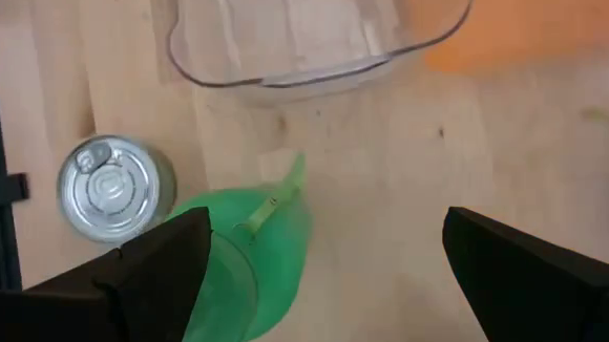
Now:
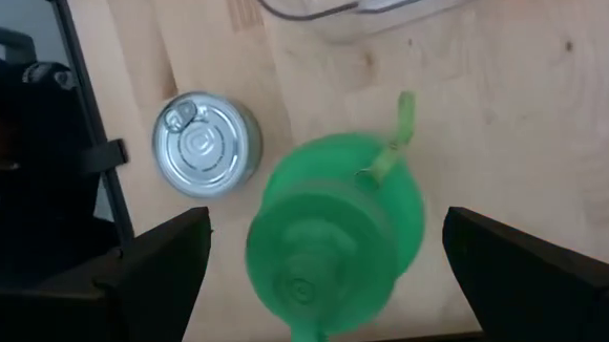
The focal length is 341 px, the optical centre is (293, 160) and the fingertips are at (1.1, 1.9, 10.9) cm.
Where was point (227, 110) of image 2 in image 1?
[142, 156]
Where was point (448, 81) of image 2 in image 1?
[348, 148]
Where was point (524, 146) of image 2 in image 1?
[407, 209]
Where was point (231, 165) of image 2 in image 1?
[139, 211]
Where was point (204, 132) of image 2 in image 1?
[115, 176]
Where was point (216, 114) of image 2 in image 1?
[131, 159]
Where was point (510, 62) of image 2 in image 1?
[399, 138]
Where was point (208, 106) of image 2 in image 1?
[123, 150]
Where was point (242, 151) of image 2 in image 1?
[152, 198]
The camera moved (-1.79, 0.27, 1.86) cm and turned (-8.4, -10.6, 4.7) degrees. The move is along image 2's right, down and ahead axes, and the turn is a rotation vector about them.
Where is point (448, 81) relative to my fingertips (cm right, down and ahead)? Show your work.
Same point in image 1: (348, 148)
Lens distortion: small
Without the rotation = (348, 148) rotated by (8.4, 10.6, -4.7) degrees = (414, 88)
Shift in x = 414 − 448 = -34 px
Pixels from centre = 414 − 293 = 121 px
Depth = (focal length × move right − pixels from centre × move ahead) / shift = (341 × (-1.79) − 121 × 1.86) / (-34) = (-610.39 − 225.06) / (-34) = -835.45 / (-34) = 24.6 cm
Right of the camera ≈ 11.3 cm
Down from the camera ≈ -5.8 cm
From the fingertips = (right, down, depth) − fingertips = (11.3, -5.8, 24.6) − (1.1, 1.9, 10.9) = (10.2, -7.7, 13.7) cm
Between the fingers? no
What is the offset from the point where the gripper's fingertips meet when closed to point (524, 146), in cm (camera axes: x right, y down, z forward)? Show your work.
Same point in image 1: (407, 209)
Lens distortion: small
Without the rotation = (407, 209) rotated by (8.4, 10.6, -4.7) degrees = (483, 148)
Shift in x = 483 − 524 = -41 px
Pixels from centre = 483 − 293 = 190 px
Depth = (focal length × move right − pixels from centre × move ahead) / shift = (341 × (-1.79) − 190 × 1.86) / (-41) = (-610.39 − 353.4) / (-41) = -963.79 / (-41) = 23.5 cm
Right of the camera ≈ 16.1 cm
Down from the camera ≈ -1.0 cm
From the fingertips = (right, down, depth) − fingertips = (16.1, -1.0, 23.5) − (1.1, 1.9, 10.9) = (15.0, -2.9, 12.6) cm
Between the fingers? no
